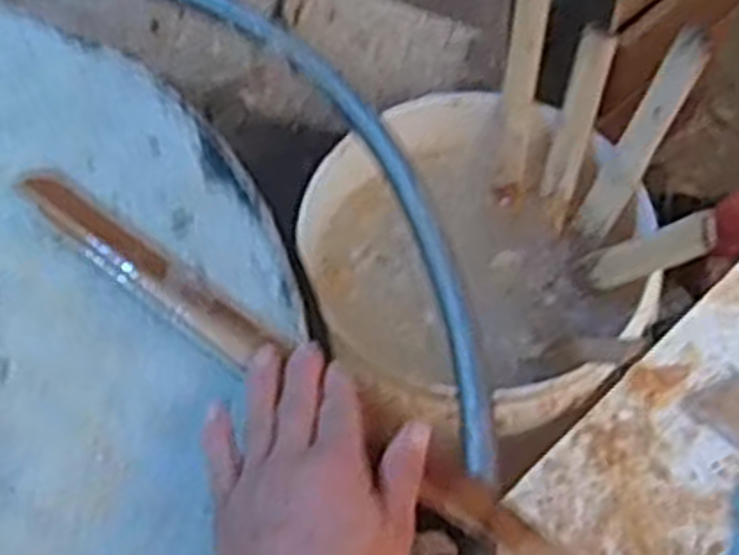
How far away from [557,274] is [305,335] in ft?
1.171

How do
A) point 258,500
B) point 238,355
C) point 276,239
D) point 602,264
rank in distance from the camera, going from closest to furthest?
point 258,500 → point 238,355 → point 276,239 → point 602,264

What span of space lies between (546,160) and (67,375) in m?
0.462

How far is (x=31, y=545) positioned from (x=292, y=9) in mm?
617

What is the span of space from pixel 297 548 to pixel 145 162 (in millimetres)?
285

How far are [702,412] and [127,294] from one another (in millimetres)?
408

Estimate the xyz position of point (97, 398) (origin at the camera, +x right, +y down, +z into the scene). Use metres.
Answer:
(-0.140, 0.064, 0.542)

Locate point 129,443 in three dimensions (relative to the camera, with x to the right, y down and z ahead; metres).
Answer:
(-0.121, 0.085, 0.527)

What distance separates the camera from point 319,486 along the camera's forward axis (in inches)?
17.46

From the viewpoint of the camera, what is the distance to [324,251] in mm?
879

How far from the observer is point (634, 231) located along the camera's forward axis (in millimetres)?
824

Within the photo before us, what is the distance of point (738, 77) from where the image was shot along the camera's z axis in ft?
5.708

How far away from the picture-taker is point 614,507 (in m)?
0.690

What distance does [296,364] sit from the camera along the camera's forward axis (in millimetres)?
522

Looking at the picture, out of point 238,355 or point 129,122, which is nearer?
point 238,355

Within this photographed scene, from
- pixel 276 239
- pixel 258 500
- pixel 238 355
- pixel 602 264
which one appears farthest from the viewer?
pixel 602 264

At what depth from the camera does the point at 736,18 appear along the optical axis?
177.0 cm

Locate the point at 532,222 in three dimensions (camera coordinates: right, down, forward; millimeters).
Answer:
(140, -46, 871)

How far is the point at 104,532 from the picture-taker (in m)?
0.506

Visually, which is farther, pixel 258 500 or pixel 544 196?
pixel 544 196

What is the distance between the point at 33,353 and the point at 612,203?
47.5cm

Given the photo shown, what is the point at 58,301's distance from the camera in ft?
1.873
